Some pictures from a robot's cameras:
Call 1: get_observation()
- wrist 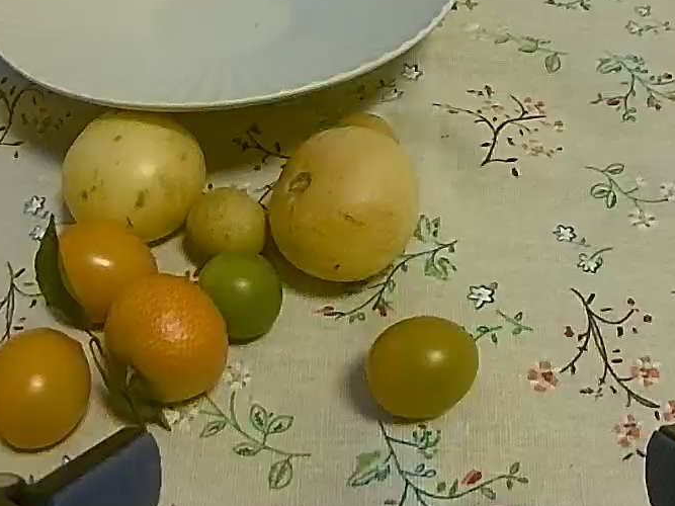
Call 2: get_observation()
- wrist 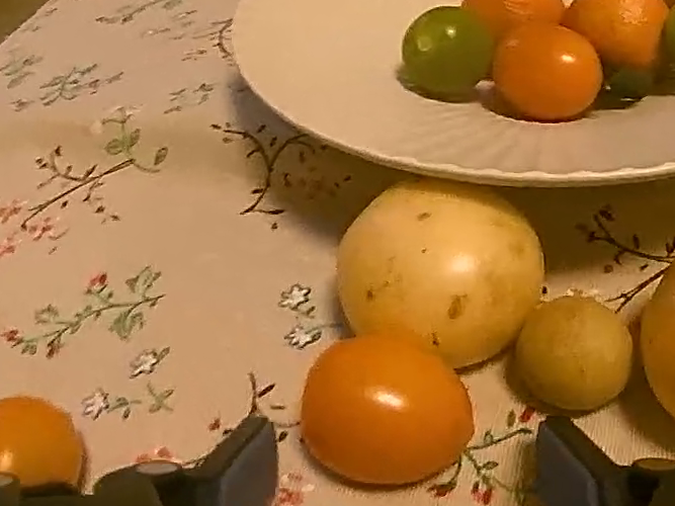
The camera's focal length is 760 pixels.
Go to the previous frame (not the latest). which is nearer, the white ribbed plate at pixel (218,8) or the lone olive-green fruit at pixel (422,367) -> lone olive-green fruit
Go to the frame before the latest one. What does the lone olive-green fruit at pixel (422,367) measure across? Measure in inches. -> 1.2
